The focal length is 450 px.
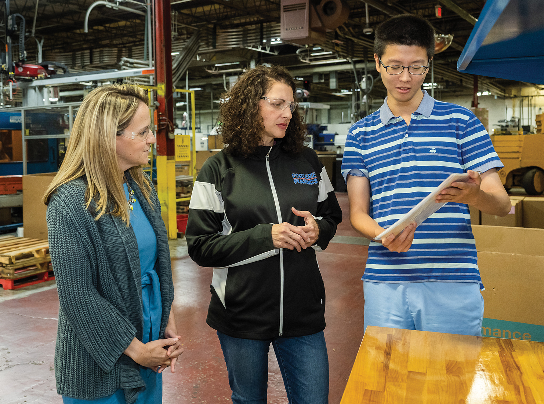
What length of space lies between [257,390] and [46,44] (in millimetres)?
16331

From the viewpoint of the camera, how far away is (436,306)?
5.07 feet

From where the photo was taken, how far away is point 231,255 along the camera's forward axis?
1.56m

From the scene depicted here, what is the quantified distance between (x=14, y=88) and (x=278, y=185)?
931 cm

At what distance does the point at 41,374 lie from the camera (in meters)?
3.04

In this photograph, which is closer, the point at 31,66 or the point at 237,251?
the point at 237,251

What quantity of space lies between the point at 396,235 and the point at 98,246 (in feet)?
3.02

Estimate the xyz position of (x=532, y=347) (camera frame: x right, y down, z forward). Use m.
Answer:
(0.76, 0.42, 1.31)

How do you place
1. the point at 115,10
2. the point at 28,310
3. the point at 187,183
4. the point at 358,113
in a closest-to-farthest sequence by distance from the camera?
1. the point at 28,310
2. the point at 187,183
3. the point at 115,10
4. the point at 358,113

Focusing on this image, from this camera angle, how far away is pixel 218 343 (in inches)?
137

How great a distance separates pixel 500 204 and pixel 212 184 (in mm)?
986

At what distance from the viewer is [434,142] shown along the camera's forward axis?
1579 mm

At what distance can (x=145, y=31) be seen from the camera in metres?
7.14

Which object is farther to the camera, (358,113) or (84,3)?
(358,113)

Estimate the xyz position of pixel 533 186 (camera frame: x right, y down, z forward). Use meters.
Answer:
(5.86, -0.36, 10.12)

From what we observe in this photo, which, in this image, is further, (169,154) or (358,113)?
(358,113)

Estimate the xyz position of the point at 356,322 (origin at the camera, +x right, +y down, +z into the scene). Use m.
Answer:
(0.73, 1.04, 3.89)

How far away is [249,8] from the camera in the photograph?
11.0 m

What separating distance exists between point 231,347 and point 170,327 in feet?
0.75

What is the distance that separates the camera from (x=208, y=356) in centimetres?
329

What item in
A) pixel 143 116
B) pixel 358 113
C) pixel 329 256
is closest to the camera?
pixel 143 116

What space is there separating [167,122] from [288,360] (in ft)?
18.3

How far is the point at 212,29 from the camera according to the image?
11.6 m
